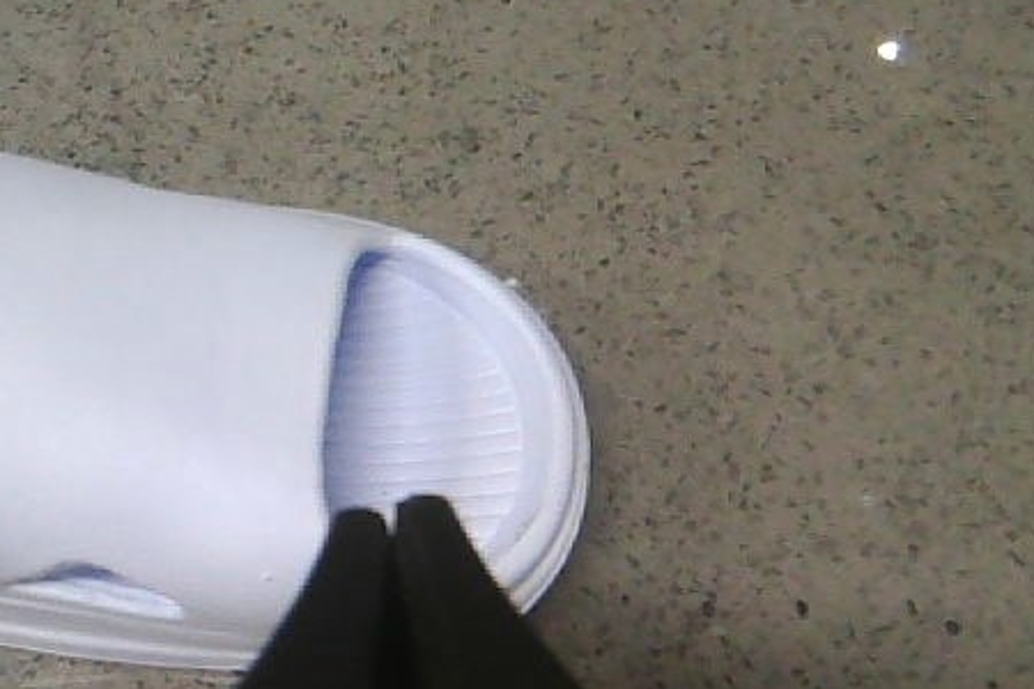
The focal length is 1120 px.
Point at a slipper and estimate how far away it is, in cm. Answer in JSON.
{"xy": [14, 403], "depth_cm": 19.2}
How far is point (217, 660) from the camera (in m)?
0.213
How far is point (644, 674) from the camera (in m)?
0.213
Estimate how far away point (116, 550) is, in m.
0.190
